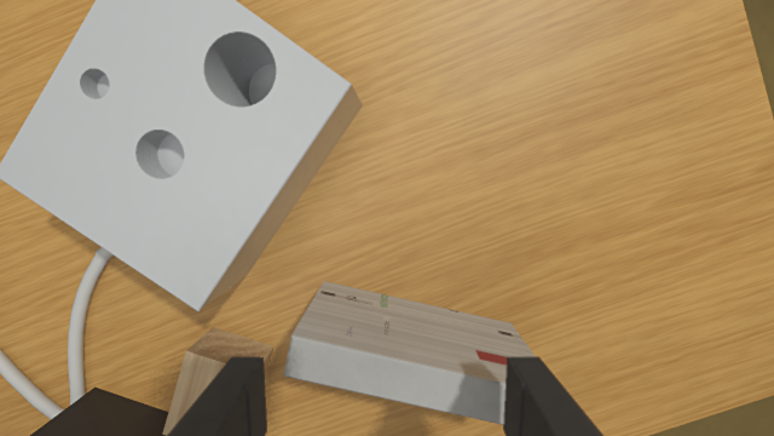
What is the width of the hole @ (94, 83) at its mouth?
1 cm
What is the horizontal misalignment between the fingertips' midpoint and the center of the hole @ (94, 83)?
14 cm
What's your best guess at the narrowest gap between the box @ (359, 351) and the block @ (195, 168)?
3 cm
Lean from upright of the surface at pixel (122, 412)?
0 deg
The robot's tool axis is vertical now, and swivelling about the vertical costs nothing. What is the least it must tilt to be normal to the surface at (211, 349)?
90 deg
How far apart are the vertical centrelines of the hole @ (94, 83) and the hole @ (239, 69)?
5 cm
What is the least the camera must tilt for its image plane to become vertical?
83 deg
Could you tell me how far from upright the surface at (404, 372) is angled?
90 deg
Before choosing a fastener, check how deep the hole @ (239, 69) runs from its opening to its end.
5 cm
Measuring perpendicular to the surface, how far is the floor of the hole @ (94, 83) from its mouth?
1 cm
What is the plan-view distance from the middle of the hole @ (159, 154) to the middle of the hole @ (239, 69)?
4 cm
